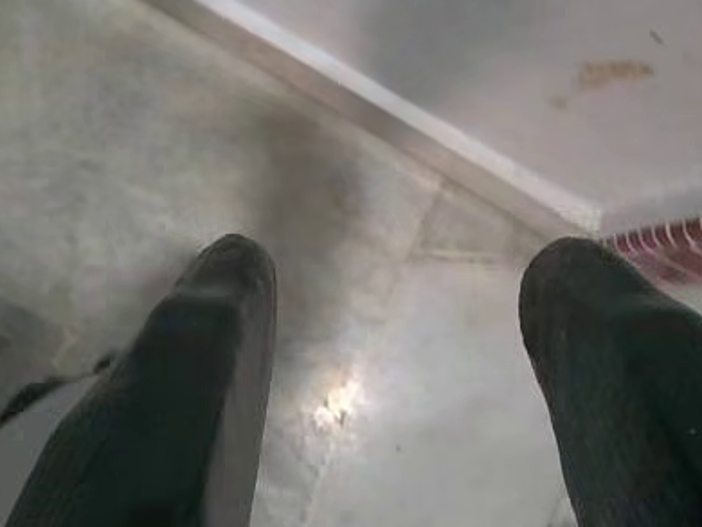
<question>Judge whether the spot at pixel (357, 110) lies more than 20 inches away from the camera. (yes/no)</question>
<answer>yes</answer>
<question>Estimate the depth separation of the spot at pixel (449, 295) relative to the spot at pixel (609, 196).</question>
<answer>roughly 4.8 inches</answer>
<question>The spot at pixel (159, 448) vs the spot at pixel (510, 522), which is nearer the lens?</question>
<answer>the spot at pixel (159, 448)</answer>
